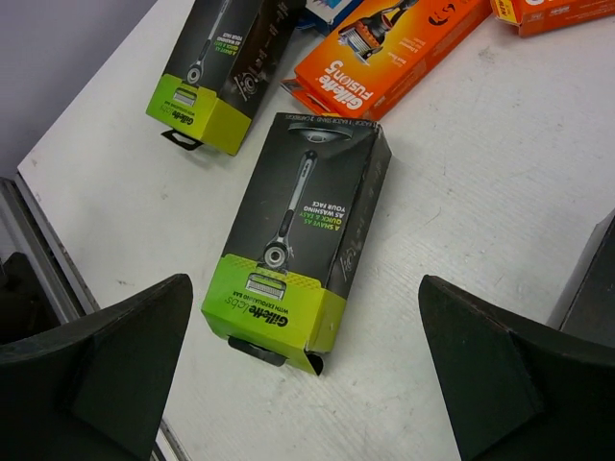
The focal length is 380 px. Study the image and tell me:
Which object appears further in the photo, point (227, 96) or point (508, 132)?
point (227, 96)

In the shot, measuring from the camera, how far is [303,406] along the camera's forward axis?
0.299 meters

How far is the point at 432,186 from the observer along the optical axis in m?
0.316

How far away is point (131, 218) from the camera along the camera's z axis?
0.441 m

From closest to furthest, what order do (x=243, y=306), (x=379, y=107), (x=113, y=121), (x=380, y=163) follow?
(x=243, y=306)
(x=380, y=163)
(x=379, y=107)
(x=113, y=121)

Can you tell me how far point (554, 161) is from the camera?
11.24 inches

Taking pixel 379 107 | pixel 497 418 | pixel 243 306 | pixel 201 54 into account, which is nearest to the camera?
pixel 497 418

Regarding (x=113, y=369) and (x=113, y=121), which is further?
(x=113, y=121)

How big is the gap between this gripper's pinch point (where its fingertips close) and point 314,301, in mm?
121

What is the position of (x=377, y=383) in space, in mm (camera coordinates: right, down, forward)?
(54, 117, 284)

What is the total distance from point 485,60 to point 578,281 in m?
0.213

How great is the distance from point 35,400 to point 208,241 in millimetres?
327

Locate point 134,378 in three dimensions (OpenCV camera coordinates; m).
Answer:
(-0.046, 0.040, 0.101)

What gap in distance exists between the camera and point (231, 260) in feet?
0.997

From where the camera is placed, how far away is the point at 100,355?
0.085 meters

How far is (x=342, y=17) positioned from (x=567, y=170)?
253 millimetres

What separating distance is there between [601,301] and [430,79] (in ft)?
0.771

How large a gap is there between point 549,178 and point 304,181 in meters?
0.186

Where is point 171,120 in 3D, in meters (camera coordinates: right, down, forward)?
(-0.138, -0.112, 0.388)

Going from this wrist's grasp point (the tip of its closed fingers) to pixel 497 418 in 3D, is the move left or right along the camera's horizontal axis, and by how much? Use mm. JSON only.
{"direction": "right", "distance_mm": 47}

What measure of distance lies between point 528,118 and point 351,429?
0.282m

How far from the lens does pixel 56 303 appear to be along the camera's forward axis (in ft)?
1.421

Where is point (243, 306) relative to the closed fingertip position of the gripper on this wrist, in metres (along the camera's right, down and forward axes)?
(-0.044, 0.040, 0.138)

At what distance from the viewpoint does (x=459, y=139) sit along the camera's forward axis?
320 millimetres

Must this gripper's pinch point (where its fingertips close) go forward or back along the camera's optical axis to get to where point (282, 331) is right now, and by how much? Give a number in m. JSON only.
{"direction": "forward", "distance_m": 0.119}

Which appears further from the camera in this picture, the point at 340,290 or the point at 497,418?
the point at 340,290

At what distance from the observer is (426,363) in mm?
276
